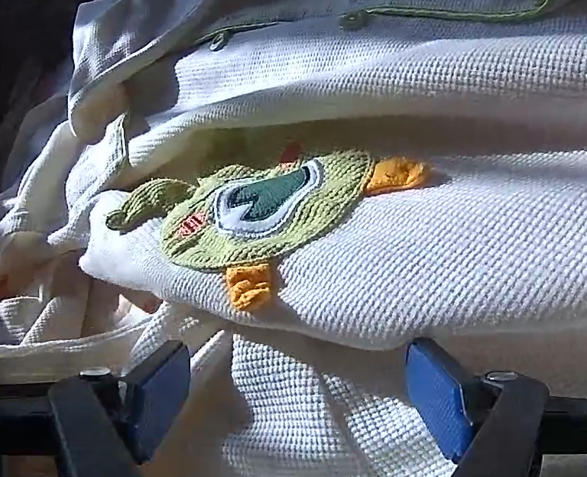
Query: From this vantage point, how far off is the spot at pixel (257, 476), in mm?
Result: 183 millimetres, roughly.
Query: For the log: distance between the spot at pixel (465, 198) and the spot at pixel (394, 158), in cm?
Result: Around 4.1 centimetres.
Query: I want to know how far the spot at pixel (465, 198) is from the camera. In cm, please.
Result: 18.0 centimetres.
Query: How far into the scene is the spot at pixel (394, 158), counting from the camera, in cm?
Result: Roughly 21.3 centimetres.
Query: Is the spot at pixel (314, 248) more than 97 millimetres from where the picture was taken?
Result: yes
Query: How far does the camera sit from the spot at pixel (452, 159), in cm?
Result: It's 19.9 centimetres away.
